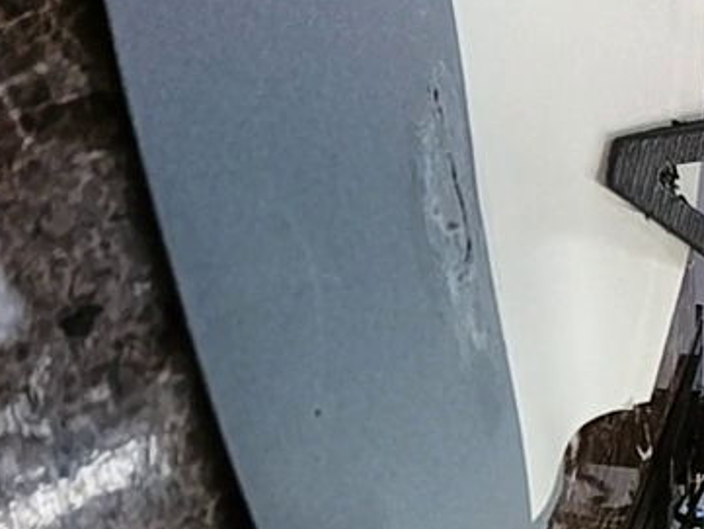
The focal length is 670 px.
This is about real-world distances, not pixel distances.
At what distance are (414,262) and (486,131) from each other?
3.9 cm

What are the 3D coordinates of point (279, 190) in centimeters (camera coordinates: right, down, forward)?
(-1.0, -1.0, 8.9)

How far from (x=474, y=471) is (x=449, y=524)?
0.014 metres

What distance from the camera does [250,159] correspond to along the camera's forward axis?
0.278ft

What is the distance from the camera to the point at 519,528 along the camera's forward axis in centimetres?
16.4

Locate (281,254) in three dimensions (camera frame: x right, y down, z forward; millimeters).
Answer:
(-9, -1, 90)

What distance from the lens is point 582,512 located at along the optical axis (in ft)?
0.760

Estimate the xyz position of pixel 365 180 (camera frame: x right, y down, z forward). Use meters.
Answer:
(0.002, -0.013, 0.104)

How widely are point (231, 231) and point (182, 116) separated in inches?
0.61

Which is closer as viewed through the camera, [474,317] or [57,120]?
[57,120]

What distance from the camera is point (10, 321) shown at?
0.060 metres

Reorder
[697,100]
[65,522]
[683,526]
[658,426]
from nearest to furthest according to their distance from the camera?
1. [65,522]
2. [697,100]
3. [658,426]
4. [683,526]

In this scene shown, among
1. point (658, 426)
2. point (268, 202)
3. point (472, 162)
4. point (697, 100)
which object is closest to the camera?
point (268, 202)

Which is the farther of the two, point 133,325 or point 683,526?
point 683,526

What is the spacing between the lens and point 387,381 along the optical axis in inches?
4.36

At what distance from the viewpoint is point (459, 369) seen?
0.131 m

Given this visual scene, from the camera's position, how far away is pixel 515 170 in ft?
0.494

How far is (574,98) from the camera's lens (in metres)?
0.165

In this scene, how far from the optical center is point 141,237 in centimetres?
7.3

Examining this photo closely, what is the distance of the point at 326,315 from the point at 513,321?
0.227 ft

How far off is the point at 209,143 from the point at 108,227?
0.66 inches

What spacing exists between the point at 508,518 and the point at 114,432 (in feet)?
0.390

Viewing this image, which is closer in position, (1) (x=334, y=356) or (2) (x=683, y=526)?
(1) (x=334, y=356)
